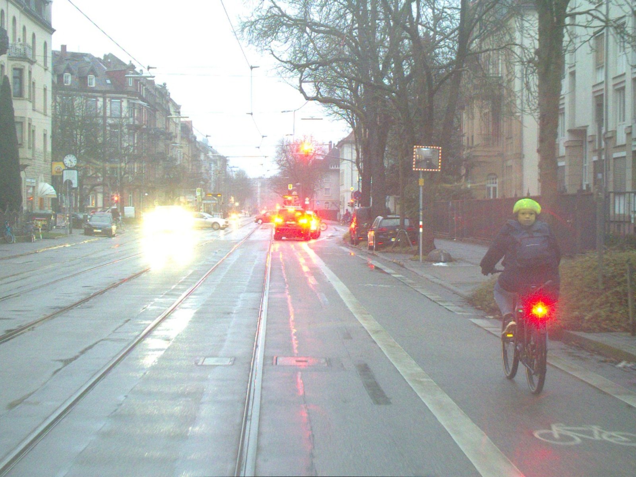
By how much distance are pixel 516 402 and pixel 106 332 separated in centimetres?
699

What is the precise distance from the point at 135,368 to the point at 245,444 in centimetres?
433

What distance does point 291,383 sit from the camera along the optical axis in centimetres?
1217

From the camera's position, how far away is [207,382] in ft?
40.2

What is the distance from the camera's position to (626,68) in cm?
5911

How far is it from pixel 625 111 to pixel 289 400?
165 ft

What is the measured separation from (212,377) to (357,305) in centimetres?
1014

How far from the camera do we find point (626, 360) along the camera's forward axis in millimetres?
14921

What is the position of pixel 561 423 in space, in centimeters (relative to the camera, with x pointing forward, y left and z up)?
(1044, -186, -140)

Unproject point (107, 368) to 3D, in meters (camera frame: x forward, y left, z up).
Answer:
(13.09, 2.03, -1.25)

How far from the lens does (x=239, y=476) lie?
8.01 meters

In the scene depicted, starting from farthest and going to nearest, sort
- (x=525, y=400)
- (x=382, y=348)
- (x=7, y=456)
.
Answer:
(x=382, y=348) → (x=525, y=400) → (x=7, y=456)

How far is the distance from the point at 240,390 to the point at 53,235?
57.8 meters

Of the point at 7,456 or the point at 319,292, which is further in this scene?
the point at 319,292

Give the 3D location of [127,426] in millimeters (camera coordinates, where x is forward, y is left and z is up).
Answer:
(9696, 1356, -1333)

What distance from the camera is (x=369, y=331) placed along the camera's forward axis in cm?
1807

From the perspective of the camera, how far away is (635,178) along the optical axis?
2266 inches

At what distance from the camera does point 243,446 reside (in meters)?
9.01

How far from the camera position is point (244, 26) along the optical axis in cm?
5814

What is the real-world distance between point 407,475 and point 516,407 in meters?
3.30

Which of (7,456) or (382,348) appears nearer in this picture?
(7,456)

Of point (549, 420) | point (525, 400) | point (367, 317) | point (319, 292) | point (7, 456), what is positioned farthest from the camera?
point (319, 292)

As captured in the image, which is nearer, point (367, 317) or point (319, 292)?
point (367, 317)
